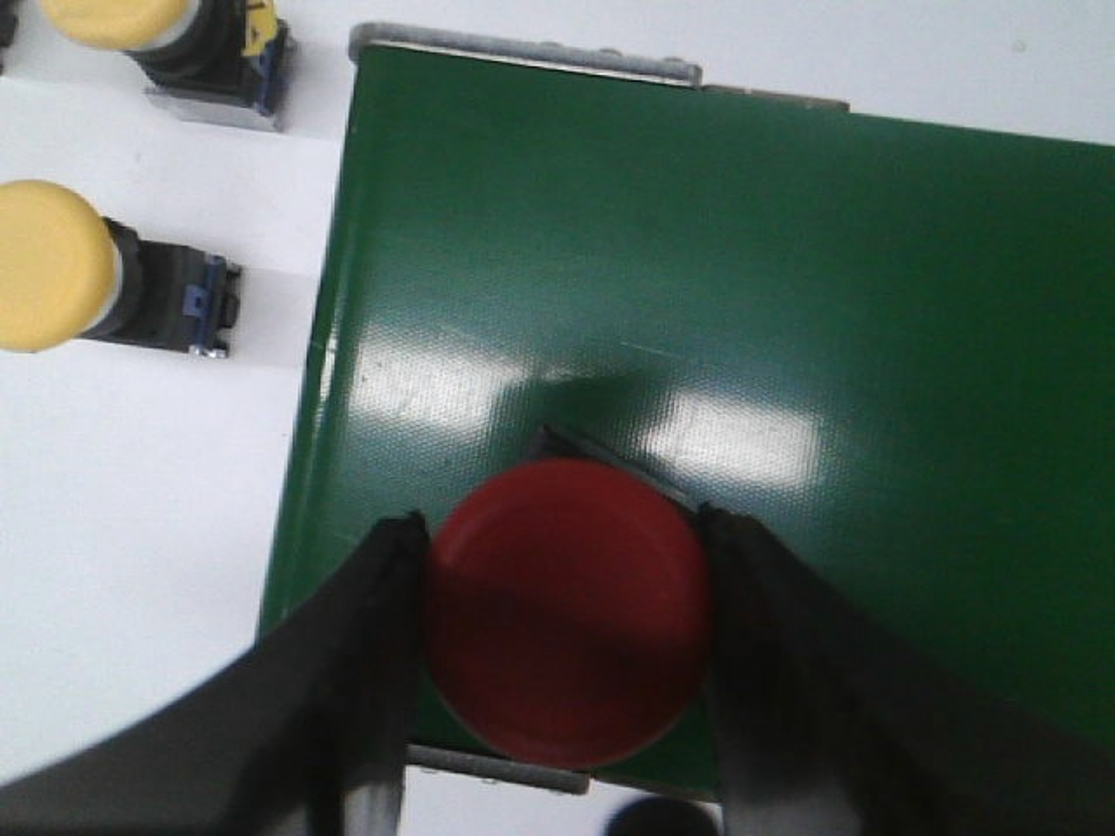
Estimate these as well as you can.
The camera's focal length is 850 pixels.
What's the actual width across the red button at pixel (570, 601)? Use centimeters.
It measures about 3.7 cm.
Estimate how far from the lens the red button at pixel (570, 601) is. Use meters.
Somewhere near 0.111 m.
